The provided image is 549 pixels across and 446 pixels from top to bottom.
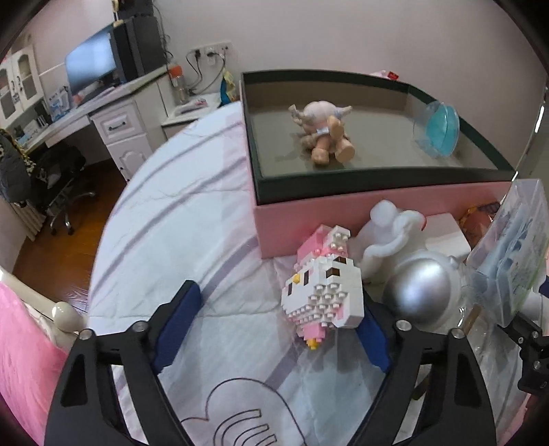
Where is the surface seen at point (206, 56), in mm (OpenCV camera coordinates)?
(-380, -1014, 922)

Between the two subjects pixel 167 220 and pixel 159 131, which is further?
pixel 159 131

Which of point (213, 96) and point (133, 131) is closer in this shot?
point (133, 131)

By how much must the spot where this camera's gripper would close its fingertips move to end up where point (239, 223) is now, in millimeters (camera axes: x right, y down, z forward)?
(-20, -36, 12)

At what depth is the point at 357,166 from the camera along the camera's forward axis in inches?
6.84

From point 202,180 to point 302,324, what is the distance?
5.49 inches

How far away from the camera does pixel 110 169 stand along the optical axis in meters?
1.481

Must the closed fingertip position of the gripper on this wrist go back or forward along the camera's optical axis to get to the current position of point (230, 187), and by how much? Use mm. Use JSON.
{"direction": "forward", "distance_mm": 35}

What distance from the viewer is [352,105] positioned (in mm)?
269

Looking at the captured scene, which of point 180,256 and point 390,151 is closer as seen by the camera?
point 180,256

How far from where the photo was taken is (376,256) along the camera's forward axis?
0.085 m

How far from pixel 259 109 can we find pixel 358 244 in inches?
9.30

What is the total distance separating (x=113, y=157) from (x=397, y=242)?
49.95 inches

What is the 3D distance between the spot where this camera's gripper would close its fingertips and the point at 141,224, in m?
0.107

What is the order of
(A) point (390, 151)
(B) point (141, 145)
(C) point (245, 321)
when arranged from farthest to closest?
(B) point (141, 145), (A) point (390, 151), (C) point (245, 321)

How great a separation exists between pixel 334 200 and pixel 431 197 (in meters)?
0.077

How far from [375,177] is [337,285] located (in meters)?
0.056

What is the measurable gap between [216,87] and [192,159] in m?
1.235

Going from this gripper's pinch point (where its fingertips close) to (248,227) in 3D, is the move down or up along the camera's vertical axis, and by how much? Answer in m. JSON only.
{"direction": "up", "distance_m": 0.034}

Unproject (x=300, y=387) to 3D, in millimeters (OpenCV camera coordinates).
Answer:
(15, 78, 79)

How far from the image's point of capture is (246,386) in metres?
0.080

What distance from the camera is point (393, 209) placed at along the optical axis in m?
0.087

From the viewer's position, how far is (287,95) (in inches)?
9.93

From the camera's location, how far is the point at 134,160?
921mm

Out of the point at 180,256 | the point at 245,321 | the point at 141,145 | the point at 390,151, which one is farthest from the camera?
the point at 141,145

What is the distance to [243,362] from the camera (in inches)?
3.49

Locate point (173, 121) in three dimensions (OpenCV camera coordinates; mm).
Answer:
(-502, -543, 929)
